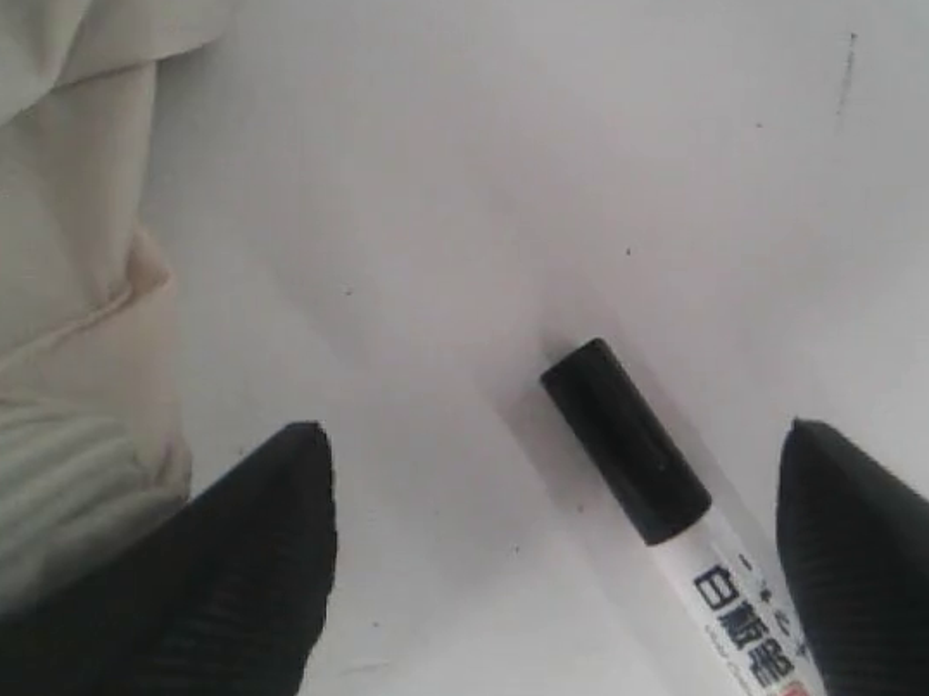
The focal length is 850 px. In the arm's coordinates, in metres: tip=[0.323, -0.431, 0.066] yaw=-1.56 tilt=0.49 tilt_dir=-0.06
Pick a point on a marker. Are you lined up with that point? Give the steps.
Marker: at (752, 632)
Going straight down, the gripper lands at: (542, 448)
Error right in the image ~ 0.036 m
Error up in the image ~ -0.029 m
Image right, in the arm's axes = (cos(yaw), sin(yaw)) = (cos(-1.56), sin(-1.56)) = (0.011, -1.000)
Image up, in the arm's axes = (-sin(yaw), cos(yaw)) = (1.000, 0.011)
Move = error right * image right + error up * image up = 0.036 * (0.011, -1.000) + (-0.029) * (1.000, 0.011) = (-0.029, -0.036) m
Target = tip + move = (0.323, -0.431) + (-0.029, -0.036) = (0.294, -0.467) m
Distance to move = sqrt((-0.029)**2 + (-0.036)**2) = 0.046 m
Lined up (within 0.02 m)? 0.046 >= 0.02, so no
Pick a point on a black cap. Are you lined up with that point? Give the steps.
Black cap: at (660, 493)
Going straight down, the gripper lands at: (542, 448)
Error right in the image ~ 0.020 m
Error up in the image ~ -0.006 m
Image right, in the arm's axes = (cos(yaw), sin(yaw)) = (cos(-1.56), sin(-1.56)) = (0.011, -1.000)
Image up, in the arm's axes = (-sin(yaw), cos(yaw)) = (1.000, 0.011)
Move = error right * image right + error up * image up = 0.020 * (0.011, -1.000) + (-0.006) * (1.000, 0.011) = (-0.006, -0.020) m
Target = tip + move = (0.323, -0.431) + (-0.006, -0.020) = (0.317, -0.451) m
Distance to move = sqrt((-0.006)**2 + (-0.020)**2) = 0.021 m
Lined up (within 0.02 m)? 0.021 >= 0.02, so no
